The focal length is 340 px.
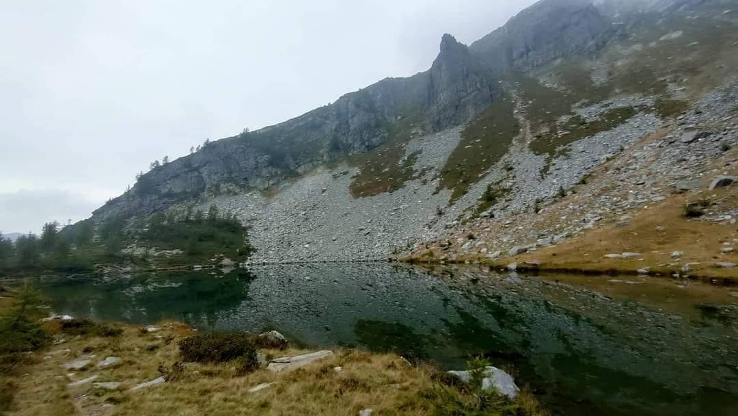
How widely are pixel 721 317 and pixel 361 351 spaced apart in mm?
23765

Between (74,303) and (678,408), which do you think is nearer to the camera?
(678,408)

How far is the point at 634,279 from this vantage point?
115 ft

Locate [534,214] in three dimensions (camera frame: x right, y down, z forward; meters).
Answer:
(28.85, 1.13, 59.97)

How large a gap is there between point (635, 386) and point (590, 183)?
2201 inches

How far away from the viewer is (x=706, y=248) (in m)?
35.9

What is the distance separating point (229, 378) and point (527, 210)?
196 feet

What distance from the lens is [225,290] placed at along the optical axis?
2095 inches

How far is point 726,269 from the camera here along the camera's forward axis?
3178 centimetres

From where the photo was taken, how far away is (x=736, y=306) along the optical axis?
24266 mm

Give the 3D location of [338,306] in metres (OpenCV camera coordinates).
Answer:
(-3.08, 9.99, 34.84)

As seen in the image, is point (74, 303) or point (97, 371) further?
point (74, 303)

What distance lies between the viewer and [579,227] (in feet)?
167

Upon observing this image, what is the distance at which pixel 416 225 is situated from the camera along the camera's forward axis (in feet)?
257

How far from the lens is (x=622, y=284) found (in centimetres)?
3397

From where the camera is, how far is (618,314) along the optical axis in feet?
81.1

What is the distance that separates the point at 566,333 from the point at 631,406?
9680mm

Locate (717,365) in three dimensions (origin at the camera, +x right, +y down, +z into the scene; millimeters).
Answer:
(15832, 7148, 15633)

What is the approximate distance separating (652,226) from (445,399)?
4652 centimetres

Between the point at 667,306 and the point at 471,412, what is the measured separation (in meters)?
25.6

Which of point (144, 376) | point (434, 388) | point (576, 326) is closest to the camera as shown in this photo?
point (434, 388)

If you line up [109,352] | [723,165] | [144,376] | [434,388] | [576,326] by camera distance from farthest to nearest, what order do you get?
[723,165] > [576,326] > [109,352] > [144,376] > [434,388]

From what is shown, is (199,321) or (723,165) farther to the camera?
(723,165)
